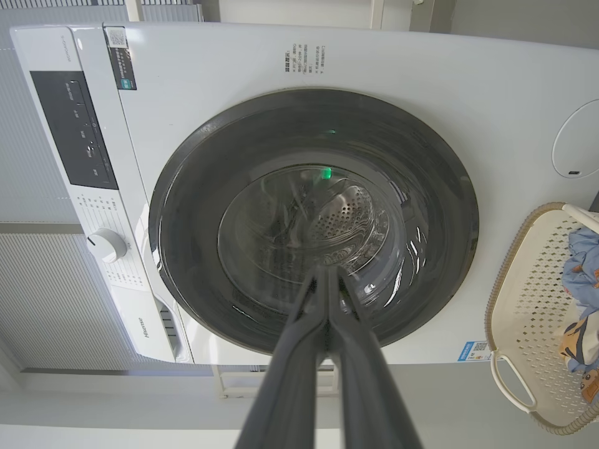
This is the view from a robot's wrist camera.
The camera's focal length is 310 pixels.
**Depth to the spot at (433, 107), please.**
Approx. 36.3 centimeters

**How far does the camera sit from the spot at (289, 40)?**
Approx. 33.2 centimeters

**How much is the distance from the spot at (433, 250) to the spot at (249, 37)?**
Approx. 36.3 centimeters

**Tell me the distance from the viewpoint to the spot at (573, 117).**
Approx. 36.2 centimeters

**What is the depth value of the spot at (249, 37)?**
Approx. 33.2 centimeters

